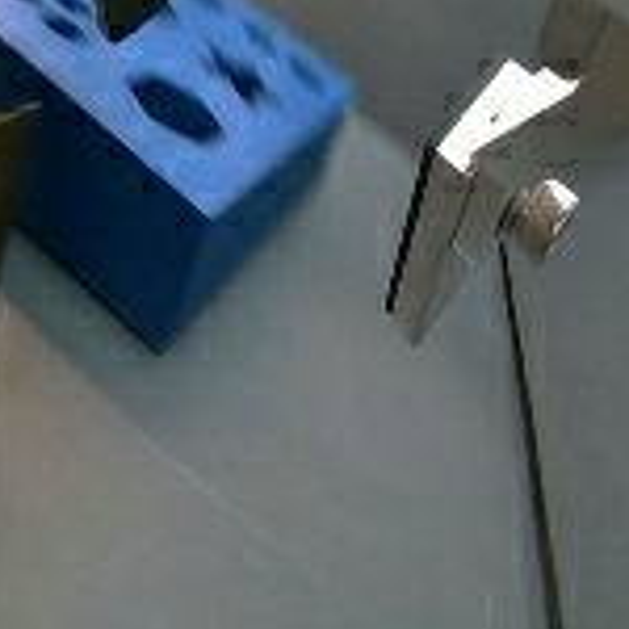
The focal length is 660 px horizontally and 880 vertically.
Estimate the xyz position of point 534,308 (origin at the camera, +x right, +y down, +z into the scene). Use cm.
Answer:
(14.0, -0.4, 44.1)

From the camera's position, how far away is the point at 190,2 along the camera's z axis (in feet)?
1.207

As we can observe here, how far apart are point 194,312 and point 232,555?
0.276 ft

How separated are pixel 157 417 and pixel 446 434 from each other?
149 mm

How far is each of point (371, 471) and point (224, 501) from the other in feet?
0.242

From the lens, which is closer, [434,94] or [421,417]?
[421,417]

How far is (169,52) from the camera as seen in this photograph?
0.995 feet

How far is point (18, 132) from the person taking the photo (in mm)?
157

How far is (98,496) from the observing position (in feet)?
0.636

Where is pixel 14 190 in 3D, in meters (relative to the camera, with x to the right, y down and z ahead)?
(-0.080, -0.025, 0.166)

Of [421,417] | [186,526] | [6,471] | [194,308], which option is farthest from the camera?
[421,417]

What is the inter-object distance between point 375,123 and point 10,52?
37.2 centimetres

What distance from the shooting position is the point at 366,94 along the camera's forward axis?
554 millimetres

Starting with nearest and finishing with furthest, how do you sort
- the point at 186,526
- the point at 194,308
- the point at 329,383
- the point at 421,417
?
the point at 186,526, the point at 194,308, the point at 329,383, the point at 421,417

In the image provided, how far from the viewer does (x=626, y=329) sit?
383 mm

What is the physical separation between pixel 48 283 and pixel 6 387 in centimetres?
4.8

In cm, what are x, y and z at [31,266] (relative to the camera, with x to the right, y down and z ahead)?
(-10.8, -1.4, 23.9)

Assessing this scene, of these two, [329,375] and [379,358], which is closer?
[329,375]

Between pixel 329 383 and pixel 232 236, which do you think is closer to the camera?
pixel 232 236

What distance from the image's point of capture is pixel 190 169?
0.238 m

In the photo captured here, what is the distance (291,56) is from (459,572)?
0.244 meters

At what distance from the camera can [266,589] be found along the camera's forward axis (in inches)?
8.18

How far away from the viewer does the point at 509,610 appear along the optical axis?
264 millimetres
